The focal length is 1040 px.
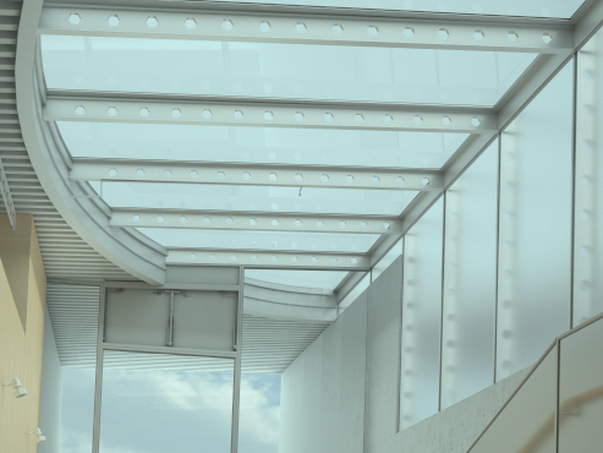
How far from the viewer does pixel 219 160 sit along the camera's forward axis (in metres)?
12.3

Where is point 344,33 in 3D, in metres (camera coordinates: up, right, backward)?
(1.49, 0.34, -9.26)

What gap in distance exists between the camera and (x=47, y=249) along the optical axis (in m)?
13.6

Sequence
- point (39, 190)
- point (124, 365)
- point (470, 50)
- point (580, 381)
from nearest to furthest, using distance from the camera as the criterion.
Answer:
point (580, 381), point (470, 50), point (39, 190), point (124, 365)

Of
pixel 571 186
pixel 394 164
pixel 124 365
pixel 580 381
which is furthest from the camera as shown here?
pixel 124 365

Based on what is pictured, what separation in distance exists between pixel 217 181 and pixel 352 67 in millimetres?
2650

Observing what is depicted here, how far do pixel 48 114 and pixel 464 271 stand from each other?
4636 mm

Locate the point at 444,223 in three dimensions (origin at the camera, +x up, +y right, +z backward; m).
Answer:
(0.00, 1.66, -12.66)

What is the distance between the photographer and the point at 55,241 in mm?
13435

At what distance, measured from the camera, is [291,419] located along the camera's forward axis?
15033 mm

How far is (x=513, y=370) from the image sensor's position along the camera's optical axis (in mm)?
9923

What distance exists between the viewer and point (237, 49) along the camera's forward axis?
9789mm

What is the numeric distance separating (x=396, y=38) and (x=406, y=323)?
17.1 feet

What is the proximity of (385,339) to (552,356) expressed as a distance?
9346 millimetres

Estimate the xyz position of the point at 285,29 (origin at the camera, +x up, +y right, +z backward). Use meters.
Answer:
(1.51, -0.14, -9.16)

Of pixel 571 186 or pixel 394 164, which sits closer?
pixel 571 186

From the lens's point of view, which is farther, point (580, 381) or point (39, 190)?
point (39, 190)

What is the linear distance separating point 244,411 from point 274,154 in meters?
4.39

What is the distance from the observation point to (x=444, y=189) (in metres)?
12.8

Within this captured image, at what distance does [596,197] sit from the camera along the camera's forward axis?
875 cm

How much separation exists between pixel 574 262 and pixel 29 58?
4628 millimetres

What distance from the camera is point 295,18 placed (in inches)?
363

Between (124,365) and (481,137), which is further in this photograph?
(124,365)
